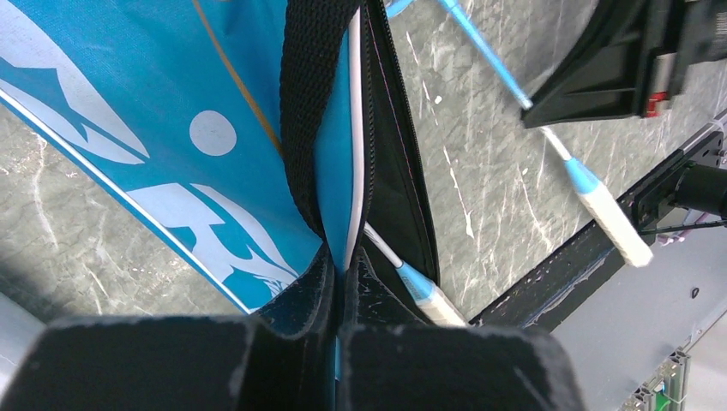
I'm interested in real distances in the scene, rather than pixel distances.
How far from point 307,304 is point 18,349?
0.706 ft

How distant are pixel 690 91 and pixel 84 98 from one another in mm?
663

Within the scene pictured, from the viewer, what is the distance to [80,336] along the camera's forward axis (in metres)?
0.03

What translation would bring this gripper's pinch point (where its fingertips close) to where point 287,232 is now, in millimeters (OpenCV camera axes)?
(-50, 1, 127)

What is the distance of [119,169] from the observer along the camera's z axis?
22.2cm

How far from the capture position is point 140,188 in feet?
0.76

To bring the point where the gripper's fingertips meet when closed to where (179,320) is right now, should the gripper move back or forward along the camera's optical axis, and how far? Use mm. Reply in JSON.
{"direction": "back", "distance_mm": 115}

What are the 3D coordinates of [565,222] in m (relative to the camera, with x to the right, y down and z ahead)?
(0.250, 0.018, 0.454)

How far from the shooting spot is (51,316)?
0.23 metres

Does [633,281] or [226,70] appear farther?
[633,281]

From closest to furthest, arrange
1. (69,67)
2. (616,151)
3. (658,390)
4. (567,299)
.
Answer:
(69,67)
(616,151)
(567,299)
(658,390)

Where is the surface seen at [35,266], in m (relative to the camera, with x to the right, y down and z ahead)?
(-0.198, 0.036, 0.222)

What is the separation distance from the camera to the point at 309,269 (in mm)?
112

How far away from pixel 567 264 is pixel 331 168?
0.46 meters

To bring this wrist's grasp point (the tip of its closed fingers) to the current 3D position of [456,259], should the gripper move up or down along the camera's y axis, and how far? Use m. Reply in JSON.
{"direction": "down", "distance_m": 0.036}

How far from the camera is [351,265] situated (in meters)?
0.11

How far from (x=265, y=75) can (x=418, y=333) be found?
9.41 inches

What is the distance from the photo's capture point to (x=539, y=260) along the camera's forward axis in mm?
454

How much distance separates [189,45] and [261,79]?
0.04 metres

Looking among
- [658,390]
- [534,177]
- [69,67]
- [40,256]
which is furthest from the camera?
[658,390]

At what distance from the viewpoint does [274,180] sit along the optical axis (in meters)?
0.26

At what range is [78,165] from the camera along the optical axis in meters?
0.21

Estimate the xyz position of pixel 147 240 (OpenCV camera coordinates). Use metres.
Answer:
(-0.144, 0.022, 0.246)

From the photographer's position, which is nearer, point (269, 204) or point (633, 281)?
point (269, 204)

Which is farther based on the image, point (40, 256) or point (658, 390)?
point (658, 390)

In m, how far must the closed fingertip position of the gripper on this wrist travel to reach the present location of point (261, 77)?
0.15

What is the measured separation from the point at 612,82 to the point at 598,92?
0.44 inches
